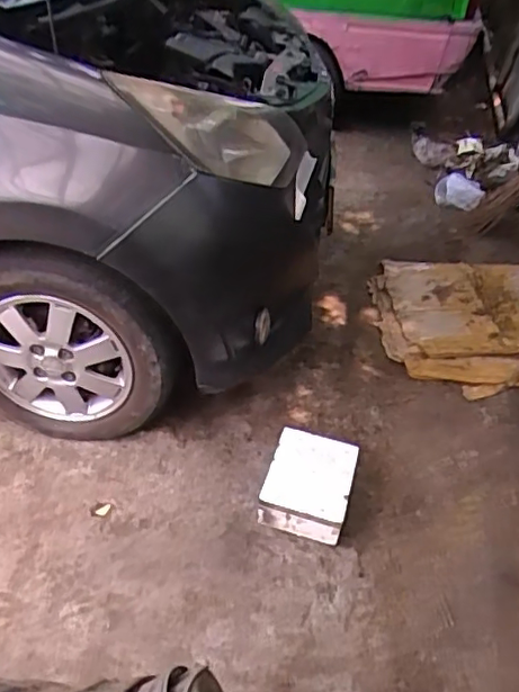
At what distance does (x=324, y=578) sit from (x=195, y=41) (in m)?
1.42

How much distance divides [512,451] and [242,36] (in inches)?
56.97

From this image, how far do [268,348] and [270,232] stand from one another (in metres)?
0.47

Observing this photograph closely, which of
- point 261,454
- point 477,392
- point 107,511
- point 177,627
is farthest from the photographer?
point 477,392

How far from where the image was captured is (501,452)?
1709mm

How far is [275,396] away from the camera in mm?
1858

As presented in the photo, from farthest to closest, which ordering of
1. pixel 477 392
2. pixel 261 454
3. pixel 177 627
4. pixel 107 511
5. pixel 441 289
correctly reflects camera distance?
pixel 441 289
pixel 477 392
pixel 261 454
pixel 107 511
pixel 177 627

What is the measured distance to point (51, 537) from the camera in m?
1.44

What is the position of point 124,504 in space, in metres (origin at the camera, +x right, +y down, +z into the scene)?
(-0.316, 0.371, 1.499)

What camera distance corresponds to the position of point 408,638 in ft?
4.38

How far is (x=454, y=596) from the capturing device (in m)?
1.41

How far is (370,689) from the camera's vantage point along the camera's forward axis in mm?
1253

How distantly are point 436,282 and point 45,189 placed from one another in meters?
1.30

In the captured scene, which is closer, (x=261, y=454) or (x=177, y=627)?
(x=177, y=627)

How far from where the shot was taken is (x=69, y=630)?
128.0cm

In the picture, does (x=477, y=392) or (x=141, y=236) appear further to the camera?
(x=477, y=392)

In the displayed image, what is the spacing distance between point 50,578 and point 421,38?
237.2 cm

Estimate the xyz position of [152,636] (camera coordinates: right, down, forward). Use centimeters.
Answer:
(-21.1, 57.2, 127.0)

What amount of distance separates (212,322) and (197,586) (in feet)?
2.34

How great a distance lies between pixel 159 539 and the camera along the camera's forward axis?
144.4 centimetres

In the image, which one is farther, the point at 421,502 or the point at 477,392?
the point at 477,392

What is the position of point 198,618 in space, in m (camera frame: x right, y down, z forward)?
(-0.124, 0.553, 1.308)

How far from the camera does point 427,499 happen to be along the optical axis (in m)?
1.58
